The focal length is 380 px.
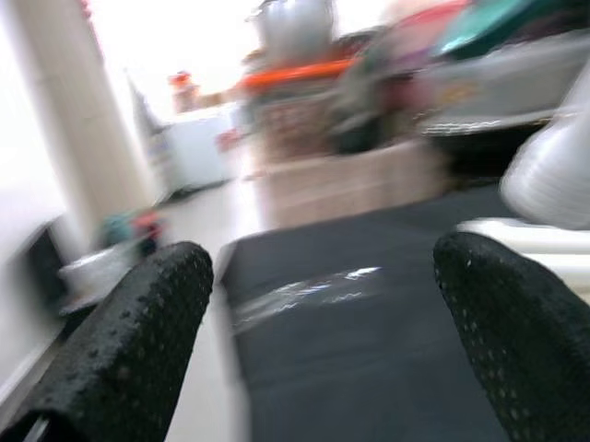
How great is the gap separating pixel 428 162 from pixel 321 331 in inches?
26.75

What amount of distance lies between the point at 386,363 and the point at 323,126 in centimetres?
74.0

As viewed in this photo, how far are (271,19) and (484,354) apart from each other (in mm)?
1083

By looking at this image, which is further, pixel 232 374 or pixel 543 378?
pixel 232 374

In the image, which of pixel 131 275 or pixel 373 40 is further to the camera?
pixel 373 40

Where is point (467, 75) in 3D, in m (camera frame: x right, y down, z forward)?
(0.367, -0.321, 0.800)

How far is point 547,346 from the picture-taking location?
0.061m

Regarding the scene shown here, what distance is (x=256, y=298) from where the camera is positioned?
41.5cm

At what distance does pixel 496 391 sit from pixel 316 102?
0.915m

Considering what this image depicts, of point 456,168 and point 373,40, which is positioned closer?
point 456,168

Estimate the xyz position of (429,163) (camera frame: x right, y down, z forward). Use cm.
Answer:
(31.6, -14.3, 89.8)

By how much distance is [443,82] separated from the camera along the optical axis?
0.834 meters

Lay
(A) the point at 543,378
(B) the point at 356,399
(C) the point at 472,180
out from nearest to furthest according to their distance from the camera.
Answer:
1. (A) the point at 543,378
2. (B) the point at 356,399
3. (C) the point at 472,180

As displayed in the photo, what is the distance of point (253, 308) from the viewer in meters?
0.399

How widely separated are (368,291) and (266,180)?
589 mm

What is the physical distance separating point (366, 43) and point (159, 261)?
3.538ft

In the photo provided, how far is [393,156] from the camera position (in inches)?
37.23

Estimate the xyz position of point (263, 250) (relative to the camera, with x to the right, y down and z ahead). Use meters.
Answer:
(-0.052, 0.041, 0.537)

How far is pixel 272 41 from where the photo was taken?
3.277 feet

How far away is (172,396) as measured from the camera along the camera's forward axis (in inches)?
2.83

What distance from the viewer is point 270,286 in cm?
43.4

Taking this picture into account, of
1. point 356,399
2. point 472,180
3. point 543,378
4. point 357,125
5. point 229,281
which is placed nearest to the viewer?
point 543,378

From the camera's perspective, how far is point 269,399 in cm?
28.5
